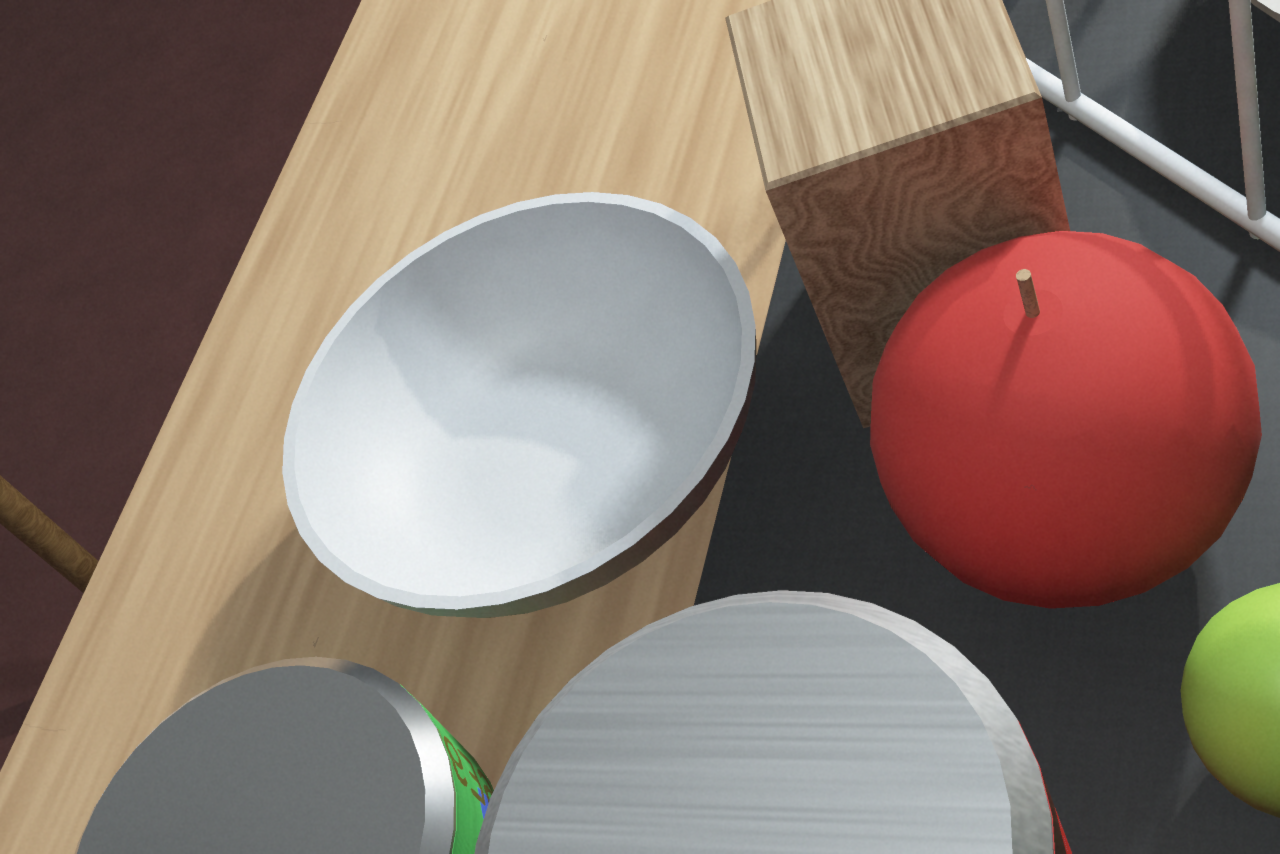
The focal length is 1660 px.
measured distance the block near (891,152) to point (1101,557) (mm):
82
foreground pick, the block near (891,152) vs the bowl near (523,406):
block
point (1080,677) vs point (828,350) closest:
point (1080,677)
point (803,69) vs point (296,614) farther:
point (296,614)
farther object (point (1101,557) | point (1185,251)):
point (1185,251)
